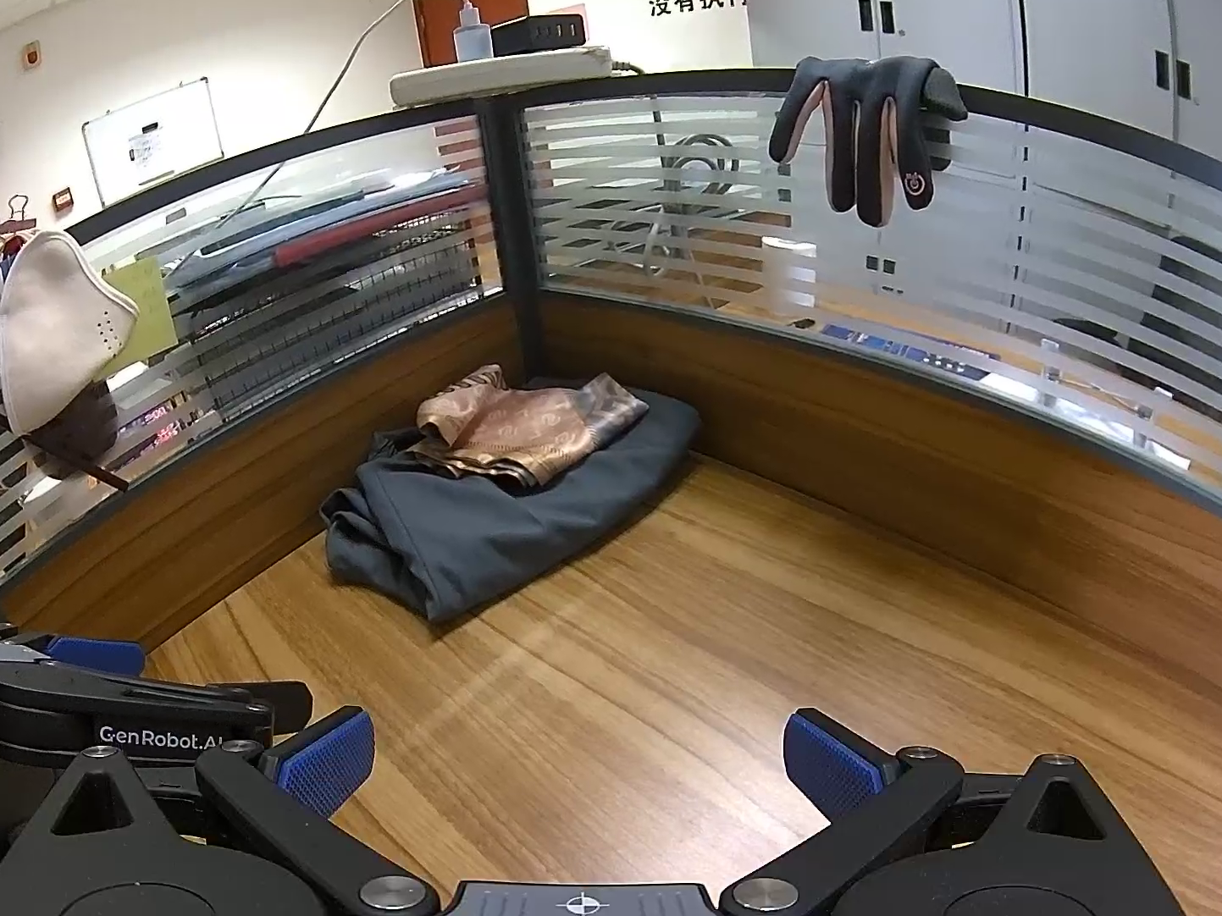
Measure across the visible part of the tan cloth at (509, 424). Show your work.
Actual span ≈ 17.6 cm
Edges: (416, 417), (620, 434)
Span in pixels = √((620 - 416)² + (434 - 417)²) = 205 px
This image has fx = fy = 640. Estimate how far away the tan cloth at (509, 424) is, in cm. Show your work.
Distance = focal length · actual span / span in pixels = 640 · 17.6 / 205 = 54.9 cm
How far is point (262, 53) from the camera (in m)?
2.224
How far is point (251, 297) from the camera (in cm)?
44.3
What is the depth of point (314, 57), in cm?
242.7
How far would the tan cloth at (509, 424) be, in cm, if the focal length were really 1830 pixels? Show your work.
Distance = focal length · actual span / span in pixels = 1830 · 17.6 / 205 = 157.1 cm
